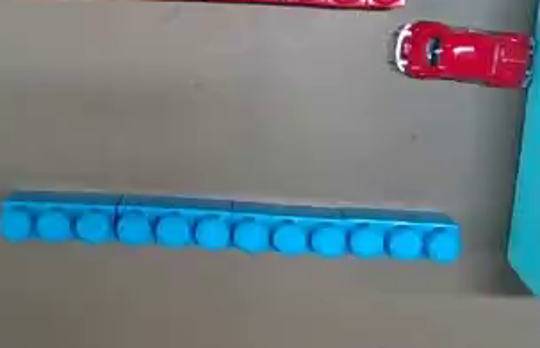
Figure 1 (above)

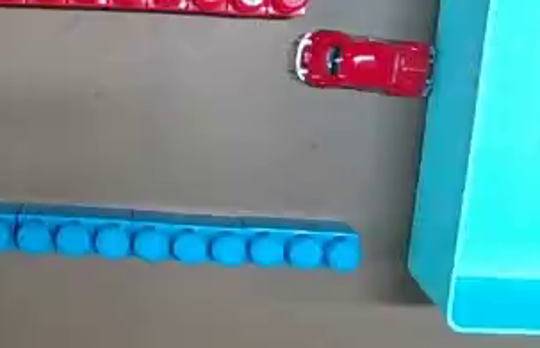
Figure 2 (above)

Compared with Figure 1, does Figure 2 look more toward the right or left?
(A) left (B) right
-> (B)
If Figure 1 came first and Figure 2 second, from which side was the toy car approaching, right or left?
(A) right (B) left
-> (A)
